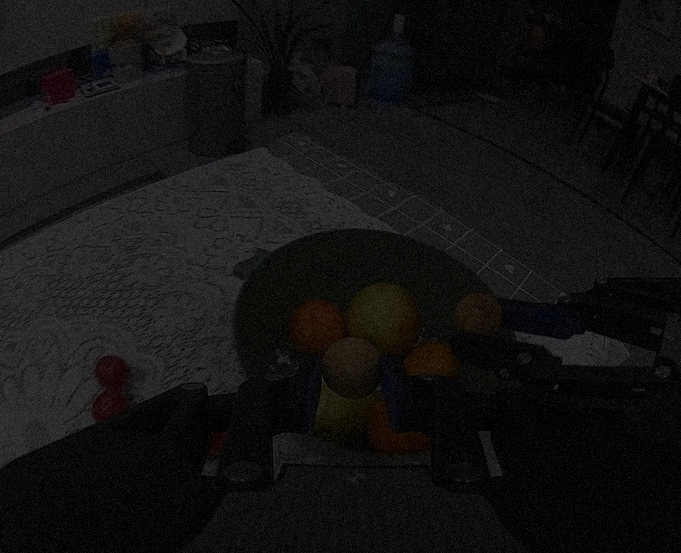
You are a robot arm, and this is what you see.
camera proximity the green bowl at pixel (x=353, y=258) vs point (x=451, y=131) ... The green bowl at pixel (x=353, y=258)
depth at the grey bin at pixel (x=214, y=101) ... 128.4 centimeters
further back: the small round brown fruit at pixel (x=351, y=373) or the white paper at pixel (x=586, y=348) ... The white paper
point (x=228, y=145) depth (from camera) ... 145.3 centimeters
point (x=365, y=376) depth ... 14.8 centimeters
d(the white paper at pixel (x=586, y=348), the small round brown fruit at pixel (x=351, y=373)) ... 34.5 centimeters
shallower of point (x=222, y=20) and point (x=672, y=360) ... Point (x=672, y=360)
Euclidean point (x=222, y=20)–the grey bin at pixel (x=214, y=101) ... 63.7 centimeters
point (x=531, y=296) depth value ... 41.2 centimeters
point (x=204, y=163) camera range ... 140.0 centimeters
